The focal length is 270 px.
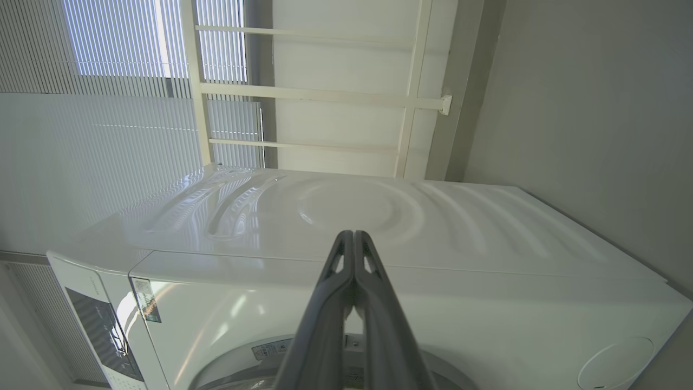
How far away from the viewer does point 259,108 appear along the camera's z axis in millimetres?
971

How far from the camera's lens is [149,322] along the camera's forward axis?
0.972ft

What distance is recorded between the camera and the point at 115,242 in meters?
0.320

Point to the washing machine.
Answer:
(432, 228)

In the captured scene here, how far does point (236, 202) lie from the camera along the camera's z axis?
455 millimetres

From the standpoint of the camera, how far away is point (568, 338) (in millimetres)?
288

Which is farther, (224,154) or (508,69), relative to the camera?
(224,154)

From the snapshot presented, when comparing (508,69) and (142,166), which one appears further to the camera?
(142,166)

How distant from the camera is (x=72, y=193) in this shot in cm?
103.7

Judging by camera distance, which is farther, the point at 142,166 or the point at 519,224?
the point at 142,166

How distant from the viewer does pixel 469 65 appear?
0.889 metres

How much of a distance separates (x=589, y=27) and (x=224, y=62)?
0.974m

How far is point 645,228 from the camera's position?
39.9cm

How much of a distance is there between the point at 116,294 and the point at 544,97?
910 millimetres

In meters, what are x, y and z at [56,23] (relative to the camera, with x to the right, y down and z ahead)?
(-0.966, -0.569, 0.832)

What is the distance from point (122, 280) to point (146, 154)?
2.969 feet

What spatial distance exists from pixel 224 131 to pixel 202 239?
2.460ft

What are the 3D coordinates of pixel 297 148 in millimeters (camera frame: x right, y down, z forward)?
(-184, -172, 1031)
